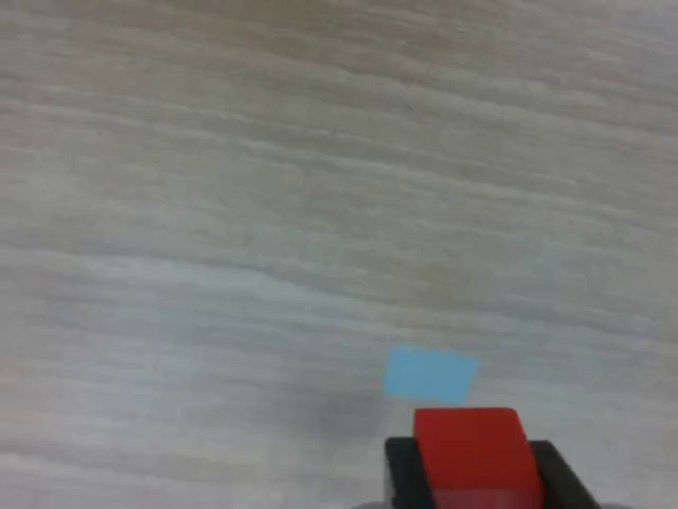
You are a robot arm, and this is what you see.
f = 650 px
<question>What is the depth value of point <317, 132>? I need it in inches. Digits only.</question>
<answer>6.4</answer>
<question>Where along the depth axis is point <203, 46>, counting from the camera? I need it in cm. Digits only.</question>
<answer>15.2</answer>
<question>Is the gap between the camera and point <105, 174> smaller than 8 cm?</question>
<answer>No.</answer>
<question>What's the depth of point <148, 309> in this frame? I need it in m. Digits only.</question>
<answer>0.188</answer>
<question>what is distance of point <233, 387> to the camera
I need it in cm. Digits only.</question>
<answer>20.3</answer>
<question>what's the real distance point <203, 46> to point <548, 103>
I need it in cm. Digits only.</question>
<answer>8.4</answer>
